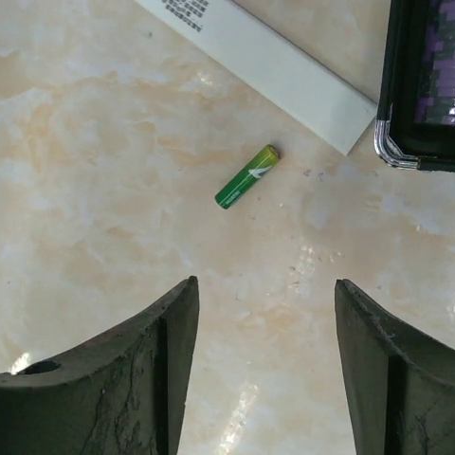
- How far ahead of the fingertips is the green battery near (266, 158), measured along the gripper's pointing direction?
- 8.6cm
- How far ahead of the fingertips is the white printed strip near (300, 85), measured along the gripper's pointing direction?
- 11.0cm
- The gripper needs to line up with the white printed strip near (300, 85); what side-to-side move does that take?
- 1.6cm to the right
